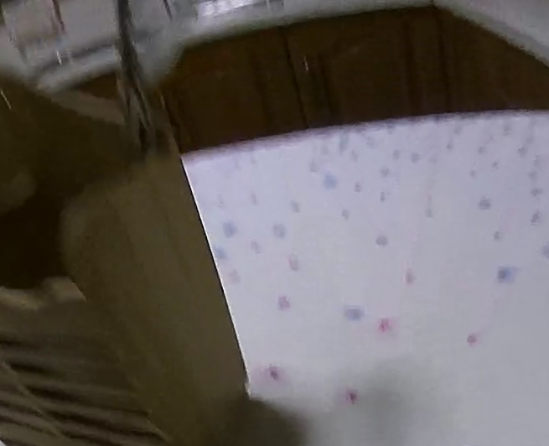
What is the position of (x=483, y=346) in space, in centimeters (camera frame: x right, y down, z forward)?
(10.7, 5.5, 24.2)

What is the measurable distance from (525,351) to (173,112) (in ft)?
3.693

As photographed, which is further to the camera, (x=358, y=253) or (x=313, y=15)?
(x=313, y=15)

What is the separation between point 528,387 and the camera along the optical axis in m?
0.214

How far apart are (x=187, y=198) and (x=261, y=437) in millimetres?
114

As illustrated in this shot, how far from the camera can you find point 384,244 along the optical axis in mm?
335

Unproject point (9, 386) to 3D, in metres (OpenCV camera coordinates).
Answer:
(-0.117, 0.069, 0.199)

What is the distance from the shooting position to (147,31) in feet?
5.090

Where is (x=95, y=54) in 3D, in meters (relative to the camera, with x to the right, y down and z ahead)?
(-0.425, -0.453, 1.231)

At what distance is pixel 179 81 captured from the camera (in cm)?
120.3

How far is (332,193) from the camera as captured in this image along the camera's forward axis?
407 millimetres

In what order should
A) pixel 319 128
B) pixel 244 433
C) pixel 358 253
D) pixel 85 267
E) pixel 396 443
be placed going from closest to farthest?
pixel 85 267 → pixel 396 443 → pixel 244 433 → pixel 358 253 → pixel 319 128

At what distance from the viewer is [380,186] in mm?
404

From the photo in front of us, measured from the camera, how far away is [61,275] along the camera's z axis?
0.692ft

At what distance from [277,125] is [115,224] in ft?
3.708

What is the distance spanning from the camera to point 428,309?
0.897 ft

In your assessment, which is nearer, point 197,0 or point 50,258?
point 50,258

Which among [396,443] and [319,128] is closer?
[396,443]

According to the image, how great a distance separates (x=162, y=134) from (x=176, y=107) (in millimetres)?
1104

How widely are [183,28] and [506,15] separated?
2.398 ft

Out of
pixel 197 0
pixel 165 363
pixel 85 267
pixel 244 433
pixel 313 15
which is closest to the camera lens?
pixel 85 267

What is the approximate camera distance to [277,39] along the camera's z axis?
3.771ft

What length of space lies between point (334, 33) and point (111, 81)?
0.536 m
